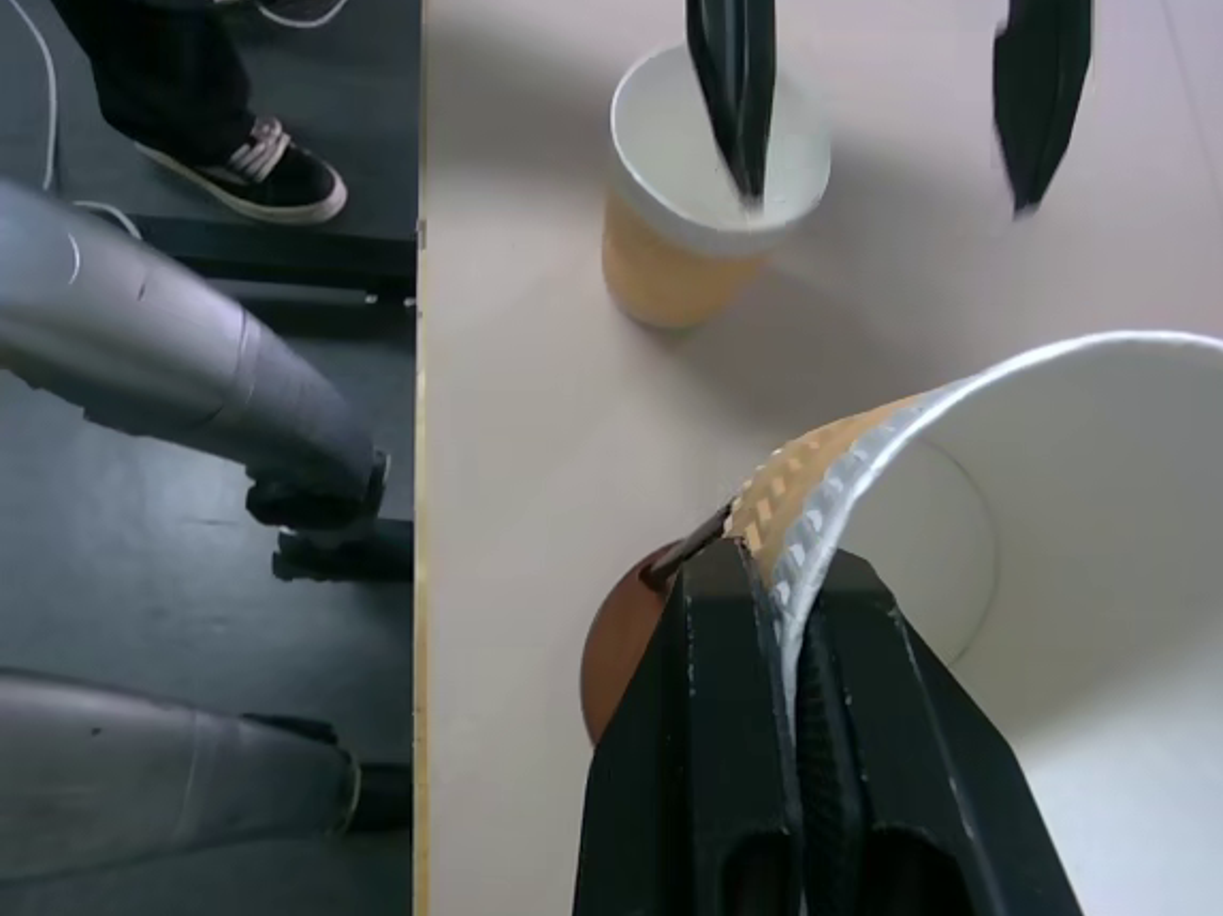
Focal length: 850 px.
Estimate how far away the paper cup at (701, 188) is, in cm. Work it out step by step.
Real size ≈ 6.6 cm
Opposite edges: (608, 182), (819, 196)
Size in the image = √((819 - 608)² + (196 - 182)²) = 211 px
Depth = focal length · real size / size in the image = 850 · 6.6 / 211 = 26.6 cm
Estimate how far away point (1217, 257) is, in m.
0.42
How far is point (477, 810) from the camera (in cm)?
27.9
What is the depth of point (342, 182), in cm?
102.7
